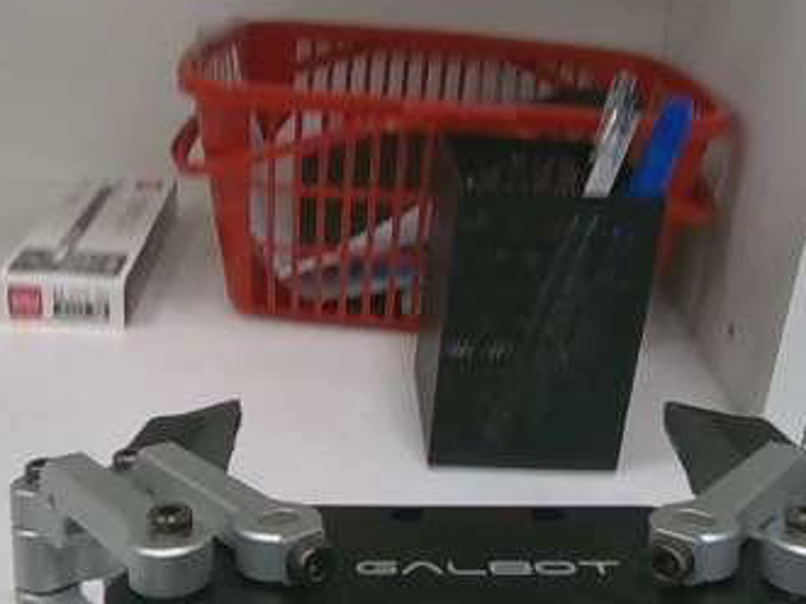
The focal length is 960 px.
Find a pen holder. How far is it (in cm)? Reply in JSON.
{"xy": [539, 325], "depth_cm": 33.4}
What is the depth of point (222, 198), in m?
0.42
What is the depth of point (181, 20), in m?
0.56
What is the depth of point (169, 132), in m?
0.58
